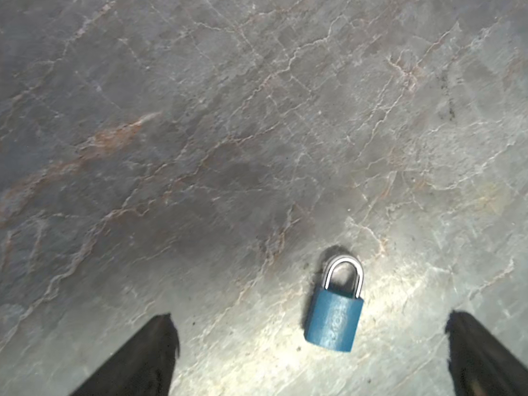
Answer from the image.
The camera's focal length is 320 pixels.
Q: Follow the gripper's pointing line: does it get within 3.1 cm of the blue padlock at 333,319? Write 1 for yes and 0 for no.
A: 0
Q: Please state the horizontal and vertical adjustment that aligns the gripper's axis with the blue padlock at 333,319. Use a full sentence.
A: The in-plane displacement from the gripper axis to the blue padlock at 333,319 amounts to 1.5 cm to the right and 5.0 cm down.
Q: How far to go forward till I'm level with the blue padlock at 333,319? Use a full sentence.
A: Projected onto the approach axis, the distance from the fingertips to the blue padlock at 333,319 comes to 4.4 cm.
